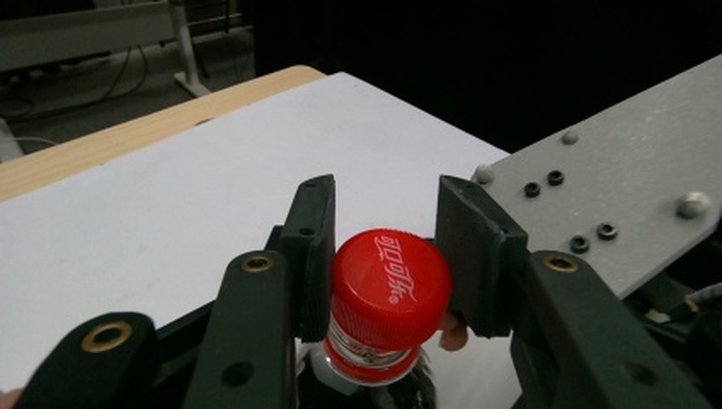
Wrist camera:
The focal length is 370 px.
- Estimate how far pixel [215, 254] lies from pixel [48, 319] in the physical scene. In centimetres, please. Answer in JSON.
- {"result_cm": 12.8}
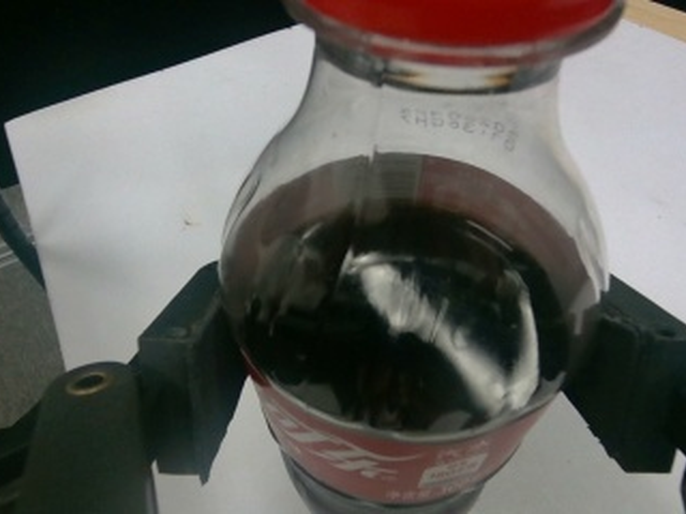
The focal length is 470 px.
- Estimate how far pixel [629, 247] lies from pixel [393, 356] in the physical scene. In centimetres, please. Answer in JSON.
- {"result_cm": 23.1}
